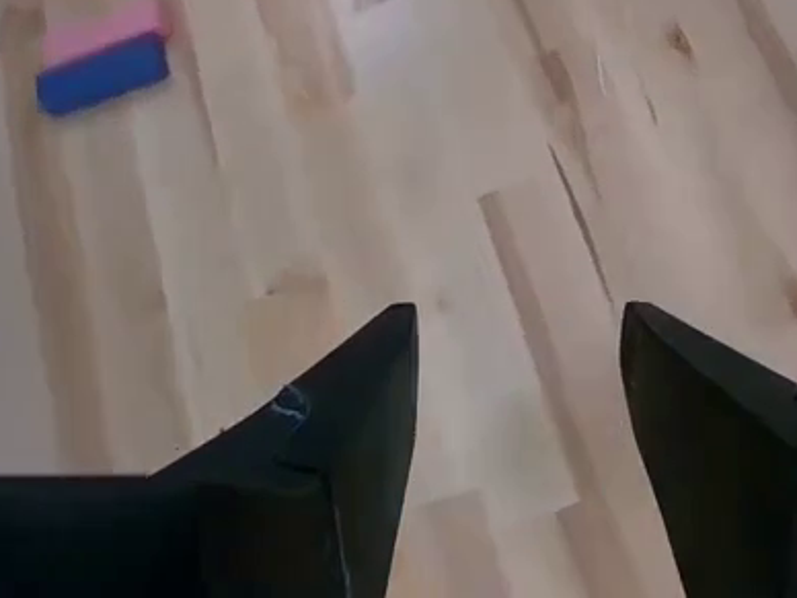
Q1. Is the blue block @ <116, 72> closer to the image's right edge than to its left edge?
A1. no

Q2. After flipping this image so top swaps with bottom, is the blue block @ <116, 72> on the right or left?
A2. left

